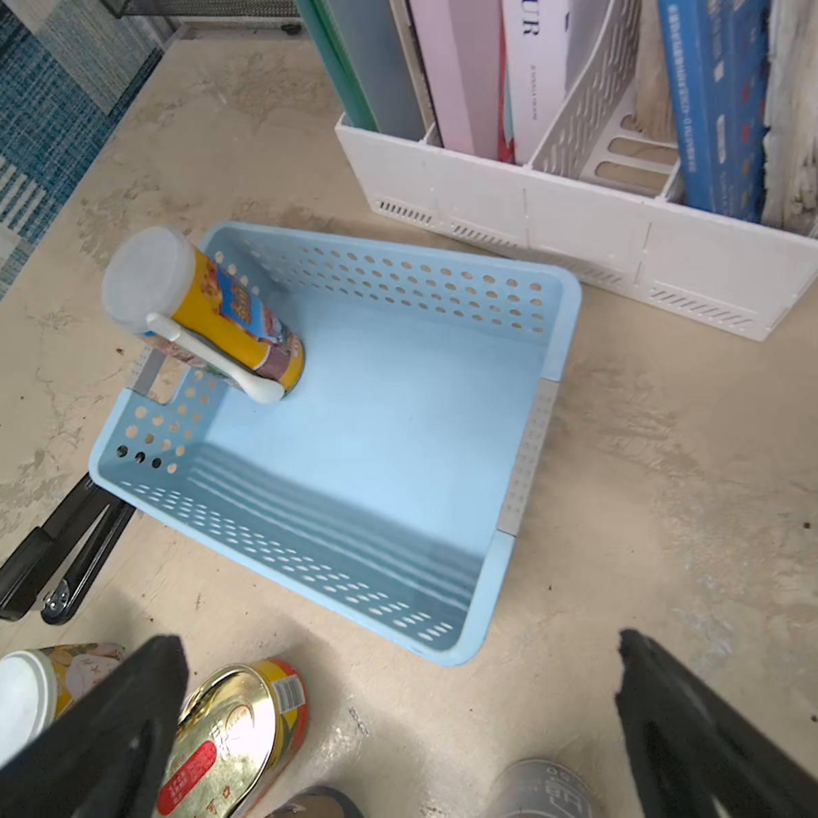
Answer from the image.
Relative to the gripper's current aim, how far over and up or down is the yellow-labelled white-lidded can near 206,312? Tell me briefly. Just 12.8 centimetres left and 0.4 centimetres up.
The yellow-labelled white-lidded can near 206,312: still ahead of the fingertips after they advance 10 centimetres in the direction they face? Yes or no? yes
